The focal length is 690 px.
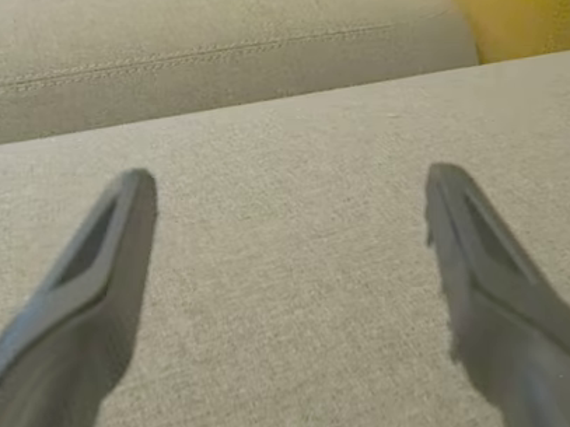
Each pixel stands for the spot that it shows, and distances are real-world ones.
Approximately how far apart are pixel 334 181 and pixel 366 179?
0.014m

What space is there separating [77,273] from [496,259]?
52 millimetres

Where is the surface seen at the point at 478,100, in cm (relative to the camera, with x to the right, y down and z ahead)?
(10.8, -6.4, 37.8)

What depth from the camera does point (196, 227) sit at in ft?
0.903

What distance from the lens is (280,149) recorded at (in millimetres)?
329

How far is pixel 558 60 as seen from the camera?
43.2 cm

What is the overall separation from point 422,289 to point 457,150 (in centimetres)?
10.2

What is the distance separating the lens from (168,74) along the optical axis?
1.677 ft

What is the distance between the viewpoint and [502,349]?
0.079 metres

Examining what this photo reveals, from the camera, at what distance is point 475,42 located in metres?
0.685

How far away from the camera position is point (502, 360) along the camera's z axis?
0.080 meters

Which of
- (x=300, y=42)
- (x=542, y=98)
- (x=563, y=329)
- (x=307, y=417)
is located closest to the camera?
(x=563, y=329)

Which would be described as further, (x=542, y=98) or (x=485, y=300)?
(x=542, y=98)

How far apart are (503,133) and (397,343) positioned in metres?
0.158

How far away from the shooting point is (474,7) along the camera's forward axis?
680 millimetres

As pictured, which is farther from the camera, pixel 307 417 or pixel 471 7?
pixel 471 7

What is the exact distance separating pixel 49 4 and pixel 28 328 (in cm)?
50.2

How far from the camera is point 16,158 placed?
1.059 feet

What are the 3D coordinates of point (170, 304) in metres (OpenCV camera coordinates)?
(-0.039, 0.031, 0.239)

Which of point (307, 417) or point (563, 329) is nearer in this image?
point (563, 329)

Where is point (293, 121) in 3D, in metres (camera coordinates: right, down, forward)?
(0.004, -0.049, 0.357)

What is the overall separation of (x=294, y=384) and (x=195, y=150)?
5.83 inches

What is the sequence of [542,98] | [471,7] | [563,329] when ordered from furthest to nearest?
1. [471,7]
2. [542,98]
3. [563,329]
